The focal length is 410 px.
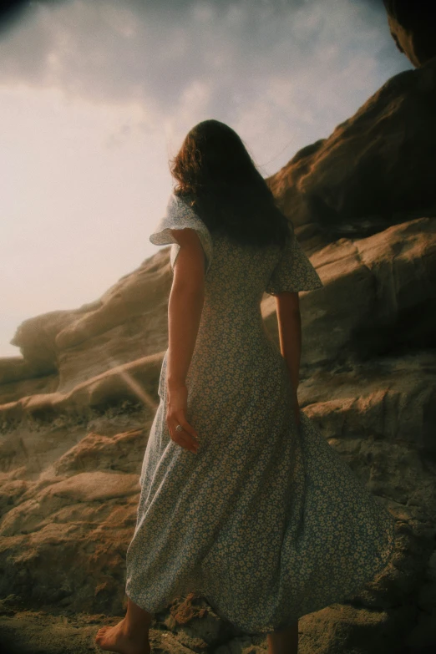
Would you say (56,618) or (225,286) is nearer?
(225,286)

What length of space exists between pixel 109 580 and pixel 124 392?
247cm

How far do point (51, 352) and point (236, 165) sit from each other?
703 cm

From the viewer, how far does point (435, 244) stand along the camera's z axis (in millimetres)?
3322

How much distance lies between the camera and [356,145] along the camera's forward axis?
15.9ft

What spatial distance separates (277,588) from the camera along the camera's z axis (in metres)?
1.40

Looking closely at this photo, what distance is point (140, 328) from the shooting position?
6328 millimetres

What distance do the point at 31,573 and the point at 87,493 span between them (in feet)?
2.43

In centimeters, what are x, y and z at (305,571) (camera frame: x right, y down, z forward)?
(29, 82, 136)

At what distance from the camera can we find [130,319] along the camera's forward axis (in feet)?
21.4

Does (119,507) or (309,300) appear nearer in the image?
(119,507)

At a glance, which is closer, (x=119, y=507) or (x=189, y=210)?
(x=189, y=210)

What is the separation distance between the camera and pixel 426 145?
4445 millimetres

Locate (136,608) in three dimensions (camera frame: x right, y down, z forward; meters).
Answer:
(-0.33, 1.13, 1.63)

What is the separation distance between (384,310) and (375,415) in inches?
40.9

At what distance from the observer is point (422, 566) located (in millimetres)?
2143

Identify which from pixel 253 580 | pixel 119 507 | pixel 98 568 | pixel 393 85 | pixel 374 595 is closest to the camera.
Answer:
pixel 253 580

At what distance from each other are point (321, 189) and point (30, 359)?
6.12 m

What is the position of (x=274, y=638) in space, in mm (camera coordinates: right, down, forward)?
(207, 1142, 1490)

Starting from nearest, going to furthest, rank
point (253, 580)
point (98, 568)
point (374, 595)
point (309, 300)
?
point (253, 580) < point (374, 595) < point (98, 568) < point (309, 300)

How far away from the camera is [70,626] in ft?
7.37

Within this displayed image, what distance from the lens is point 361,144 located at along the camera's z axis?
481 centimetres

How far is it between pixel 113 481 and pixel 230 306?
2473mm
